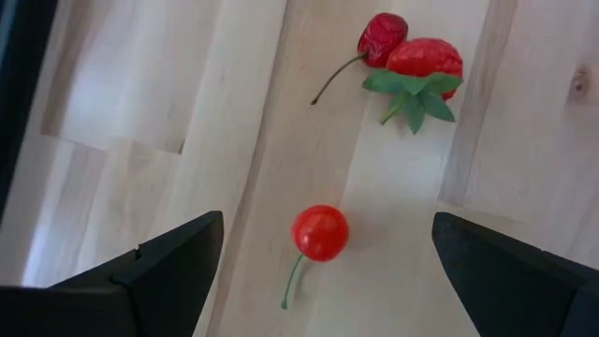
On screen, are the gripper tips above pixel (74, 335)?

Yes.

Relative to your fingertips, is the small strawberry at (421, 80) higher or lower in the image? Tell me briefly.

The small strawberry at (421, 80) is higher in the image.

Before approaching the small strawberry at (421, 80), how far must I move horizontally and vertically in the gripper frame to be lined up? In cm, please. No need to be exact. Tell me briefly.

The gripper should go 4 cm right and 5 cm up.

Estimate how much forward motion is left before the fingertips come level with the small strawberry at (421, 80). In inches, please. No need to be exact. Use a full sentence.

Only counting the approach direction, the small strawberry at (421, 80) is forward of the fingertip plane by 1 in.

